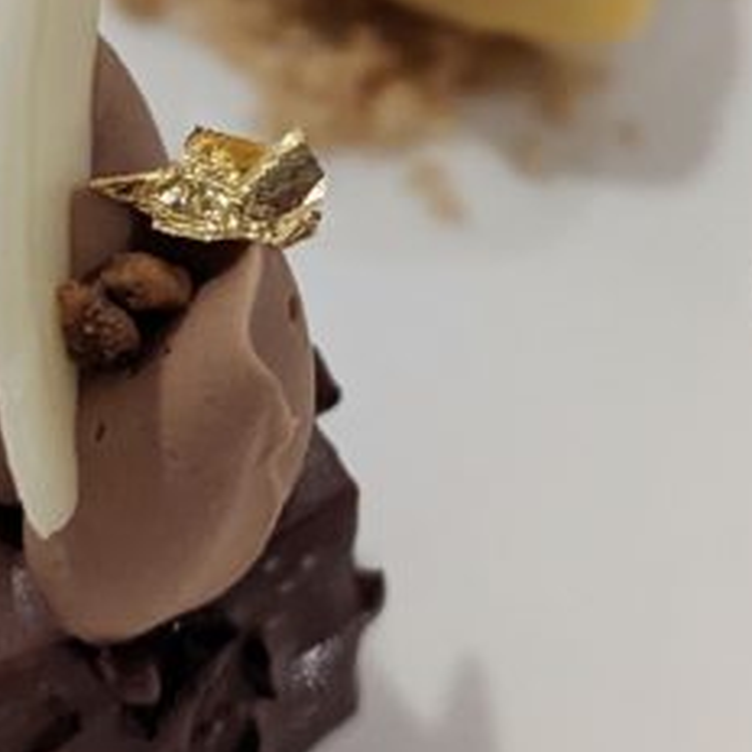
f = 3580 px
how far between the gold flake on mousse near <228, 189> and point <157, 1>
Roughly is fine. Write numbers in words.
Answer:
Seven centimetres.
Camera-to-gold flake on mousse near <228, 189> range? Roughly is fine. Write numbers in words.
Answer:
Nineteen centimetres.
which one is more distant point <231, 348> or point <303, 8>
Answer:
Point <303, 8>.
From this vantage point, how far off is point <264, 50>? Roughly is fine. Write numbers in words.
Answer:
Twenty-six centimetres.
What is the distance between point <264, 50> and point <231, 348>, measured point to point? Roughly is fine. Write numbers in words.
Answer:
Eight centimetres.
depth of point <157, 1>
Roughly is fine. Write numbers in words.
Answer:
Twenty-six centimetres.
